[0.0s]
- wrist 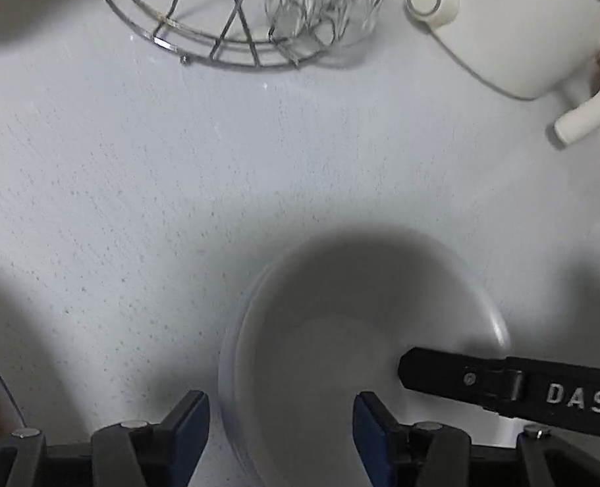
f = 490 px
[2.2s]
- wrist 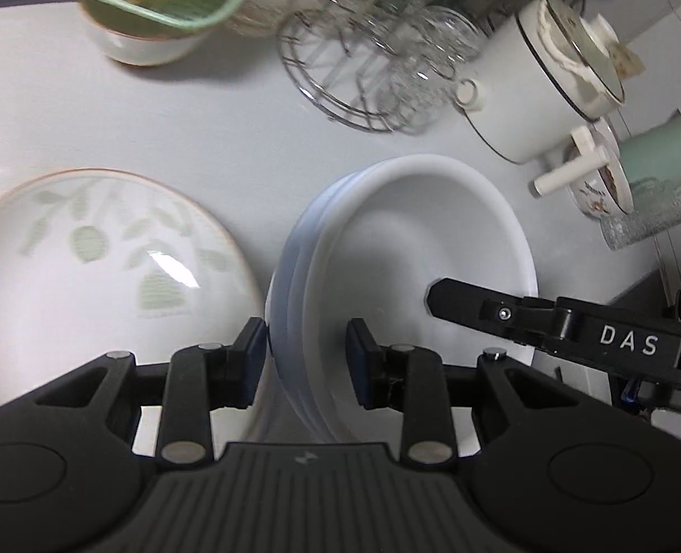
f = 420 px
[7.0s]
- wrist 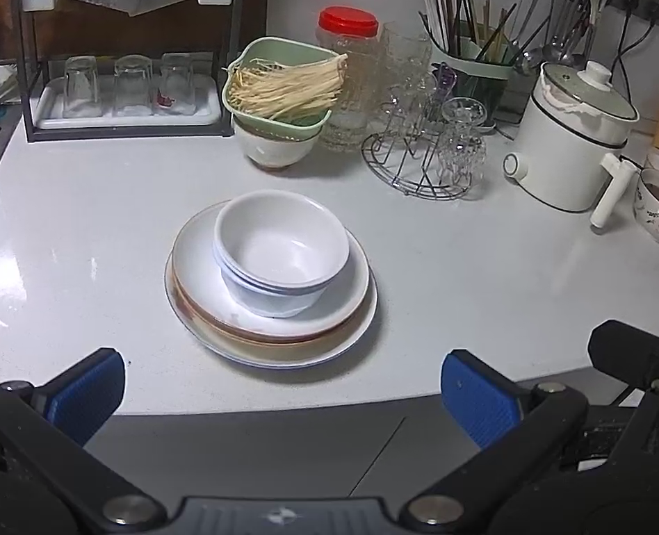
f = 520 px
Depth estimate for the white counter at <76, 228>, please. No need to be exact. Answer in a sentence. The estimated depth of the white counter at <76, 228> from the camera is 52cm.
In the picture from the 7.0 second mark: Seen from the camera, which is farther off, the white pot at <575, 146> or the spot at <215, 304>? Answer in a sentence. For the white pot at <575, 146> versus the spot at <215, 304>, the deeper object is the white pot at <575, 146>.
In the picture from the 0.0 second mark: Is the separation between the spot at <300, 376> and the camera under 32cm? yes
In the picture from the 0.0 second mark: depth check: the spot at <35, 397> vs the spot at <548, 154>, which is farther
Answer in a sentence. Looking at the spot at <35, 397> and the spot at <548, 154>, the one further back is the spot at <548, 154>.
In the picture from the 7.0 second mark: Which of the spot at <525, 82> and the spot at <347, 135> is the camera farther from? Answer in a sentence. Of the pair the spot at <525, 82> and the spot at <347, 135>, the one farther out is the spot at <525, 82>.
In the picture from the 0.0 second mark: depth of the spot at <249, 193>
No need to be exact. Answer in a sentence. The distance from the camera to the spot at <249, 193> is 24cm.
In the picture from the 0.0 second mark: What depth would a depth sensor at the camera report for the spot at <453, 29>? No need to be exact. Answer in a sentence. By my estimate, the spot at <453, 29> is 35cm from the camera.
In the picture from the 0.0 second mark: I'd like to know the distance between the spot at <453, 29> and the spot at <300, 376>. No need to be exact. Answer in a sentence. In the real scene, the spot at <453, 29> and the spot at <300, 376> are separated by 30cm, point to point.
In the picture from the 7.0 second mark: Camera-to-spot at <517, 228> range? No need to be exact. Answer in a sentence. The distance between the lens and the spot at <517, 228> is 70cm.
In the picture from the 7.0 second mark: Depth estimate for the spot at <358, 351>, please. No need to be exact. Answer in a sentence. The estimated depth of the spot at <358, 351> from the camera is 49cm.
